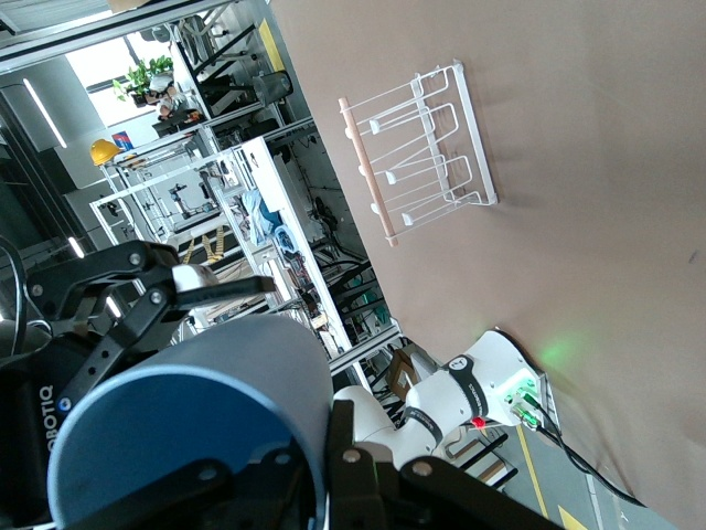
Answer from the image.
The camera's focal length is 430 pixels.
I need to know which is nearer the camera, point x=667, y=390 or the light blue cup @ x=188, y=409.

The light blue cup @ x=188, y=409 is closest.

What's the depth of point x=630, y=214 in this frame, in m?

The depth is 0.498 m.

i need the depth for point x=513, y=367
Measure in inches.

32.9 in from the camera.

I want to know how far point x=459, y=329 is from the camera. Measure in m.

1.081 m from the camera.

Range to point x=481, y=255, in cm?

About 83.0 cm.

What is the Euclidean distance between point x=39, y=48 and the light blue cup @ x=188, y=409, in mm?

1230 mm or so.

